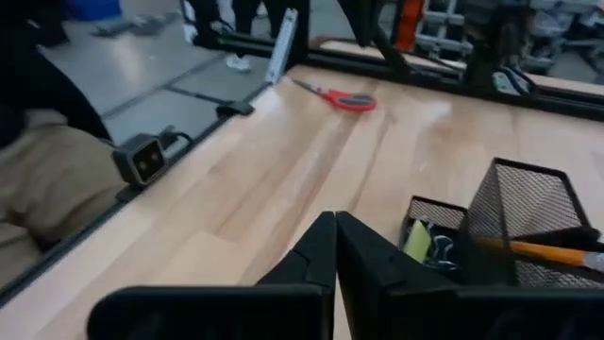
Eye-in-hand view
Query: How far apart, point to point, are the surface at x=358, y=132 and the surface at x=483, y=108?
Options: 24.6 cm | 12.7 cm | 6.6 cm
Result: 24.6 cm
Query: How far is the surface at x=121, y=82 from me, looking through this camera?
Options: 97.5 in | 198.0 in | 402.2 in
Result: 97.5 in
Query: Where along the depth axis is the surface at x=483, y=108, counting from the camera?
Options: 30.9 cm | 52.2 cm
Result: 52.2 cm
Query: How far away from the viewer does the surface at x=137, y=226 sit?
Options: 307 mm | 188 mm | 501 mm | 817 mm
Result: 307 mm
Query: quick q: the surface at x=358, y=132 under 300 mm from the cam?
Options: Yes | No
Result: No
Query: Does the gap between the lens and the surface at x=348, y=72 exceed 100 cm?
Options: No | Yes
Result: No
